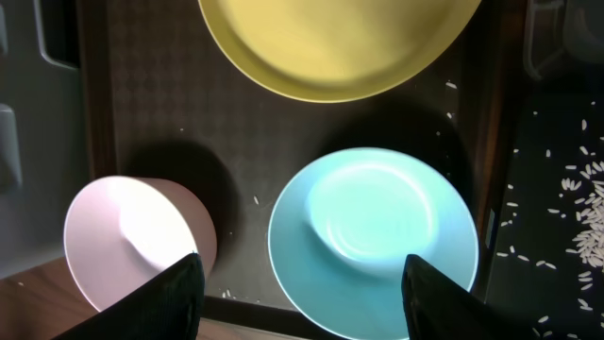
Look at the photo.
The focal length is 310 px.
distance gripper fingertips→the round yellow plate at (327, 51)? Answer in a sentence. The gap is 163 mm.
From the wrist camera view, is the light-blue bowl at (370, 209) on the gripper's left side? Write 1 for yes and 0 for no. 0
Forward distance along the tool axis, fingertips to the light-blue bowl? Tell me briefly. Roughly 115 mm ahead of the tips.
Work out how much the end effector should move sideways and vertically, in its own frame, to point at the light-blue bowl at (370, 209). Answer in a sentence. In gripper coordinates, pointing the fingers straight at the light-blue bowl at (370, 209) calls for a shift of 50 mm to the right and 45 mm down.
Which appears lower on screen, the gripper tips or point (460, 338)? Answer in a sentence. Point (460, 338) is lower in the 2D image.
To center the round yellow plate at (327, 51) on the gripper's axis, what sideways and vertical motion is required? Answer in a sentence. You'd move 19 mm to the right and 57 mm up.
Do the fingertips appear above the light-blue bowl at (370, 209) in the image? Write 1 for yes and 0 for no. 0.
